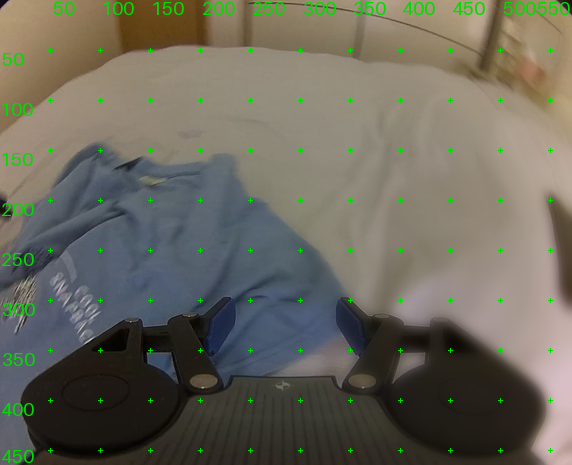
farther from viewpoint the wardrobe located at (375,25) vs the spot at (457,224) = The wardrobe located at (375,25).
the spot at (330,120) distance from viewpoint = 36.2 centimetres.
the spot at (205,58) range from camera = 58.7 centimetres.
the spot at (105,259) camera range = 20.4 centimetres.
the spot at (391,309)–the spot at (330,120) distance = 29.9 centimetres.
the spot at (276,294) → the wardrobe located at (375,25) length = 156.6 centimetres.
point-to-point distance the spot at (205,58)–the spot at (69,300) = 69.7 centimetres.
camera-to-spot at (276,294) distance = 17.0 centimetres.
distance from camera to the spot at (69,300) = 17.6 centimetres.
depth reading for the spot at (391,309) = 17.0 centimetres.
